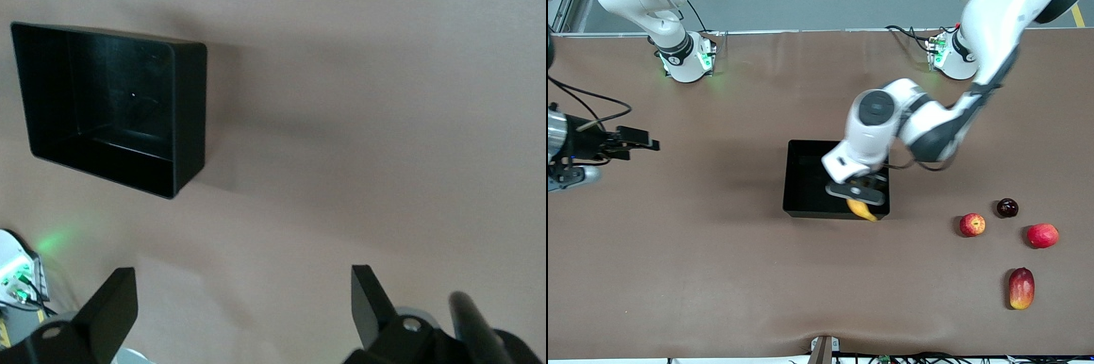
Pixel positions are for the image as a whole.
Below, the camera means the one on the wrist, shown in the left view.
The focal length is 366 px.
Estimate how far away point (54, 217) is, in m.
0.881
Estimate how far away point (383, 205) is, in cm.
54.2
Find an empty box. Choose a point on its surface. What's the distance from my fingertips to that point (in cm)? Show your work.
Where the fingertips would meet: at (244, 272), depth: about 16.4 cm
Empty box: at (187, 120), depth: about 53.3 cm
Ahead = object depth - fingertip depth = 53.3 - 16.4 = 36.9 cm
Right of the fingertips: about -10.8 cm
Down from the fingertips: about -8.7 cm
Total distance = sqrt(ahead^2 + right^2 + down^2) = sqrt(36.9^2 + (-10.8)^2 + (-8.7)^2) = 39.4 cm
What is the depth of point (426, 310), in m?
0.565
